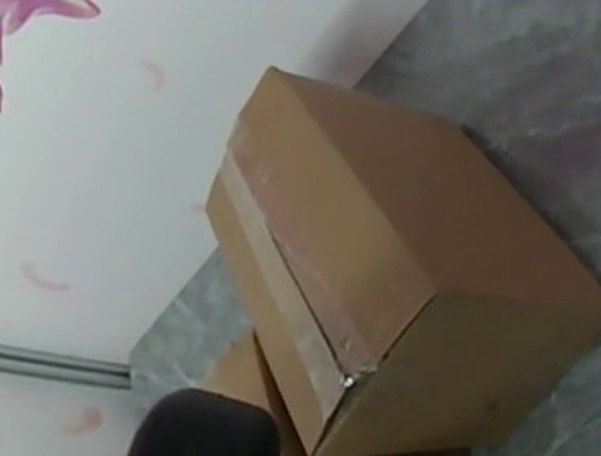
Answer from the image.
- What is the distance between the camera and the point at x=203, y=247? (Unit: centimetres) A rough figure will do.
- Looks like 85 cm.
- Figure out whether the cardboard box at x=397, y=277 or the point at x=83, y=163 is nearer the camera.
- It's the cardboard box at x=397, y=277.
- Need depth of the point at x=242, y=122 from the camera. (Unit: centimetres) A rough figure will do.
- The depth is 48 cm.
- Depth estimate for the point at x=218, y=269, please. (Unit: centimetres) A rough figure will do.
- The depth is 84 cm.
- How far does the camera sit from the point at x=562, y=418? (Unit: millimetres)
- The depth is 422 mm.
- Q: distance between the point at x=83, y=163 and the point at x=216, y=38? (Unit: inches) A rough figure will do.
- ~8 in
